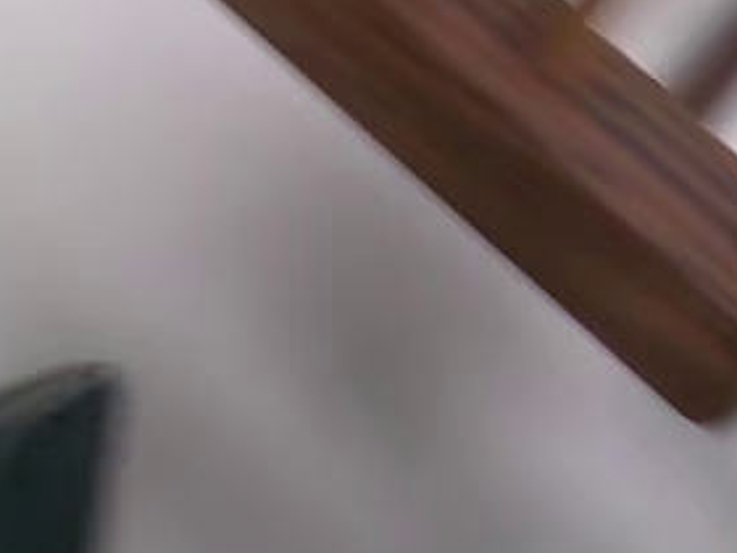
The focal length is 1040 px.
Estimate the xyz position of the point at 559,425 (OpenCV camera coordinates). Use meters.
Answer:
(0.025, 0.020, 0.138)

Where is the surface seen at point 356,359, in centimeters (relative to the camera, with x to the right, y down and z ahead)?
(-0.2, 1.1, 13.1)

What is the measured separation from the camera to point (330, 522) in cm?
11.6

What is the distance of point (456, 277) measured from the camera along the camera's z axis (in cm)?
14.6

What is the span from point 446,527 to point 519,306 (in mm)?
38

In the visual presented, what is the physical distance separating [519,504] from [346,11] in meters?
0.069

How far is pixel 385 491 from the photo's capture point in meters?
0.121

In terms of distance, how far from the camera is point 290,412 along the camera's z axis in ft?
0.402

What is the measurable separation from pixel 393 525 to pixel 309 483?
0.036 feet

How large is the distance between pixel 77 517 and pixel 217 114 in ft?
0.249

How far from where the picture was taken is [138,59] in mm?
147

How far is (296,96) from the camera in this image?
154 mm

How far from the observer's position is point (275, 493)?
0.376 feet

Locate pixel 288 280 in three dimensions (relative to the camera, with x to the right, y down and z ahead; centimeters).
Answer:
(-1.0, 0.1, 13.5)

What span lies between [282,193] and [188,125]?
1.6 cm

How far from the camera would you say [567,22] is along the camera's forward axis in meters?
0.139

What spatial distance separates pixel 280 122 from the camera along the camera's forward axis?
15.0 cm
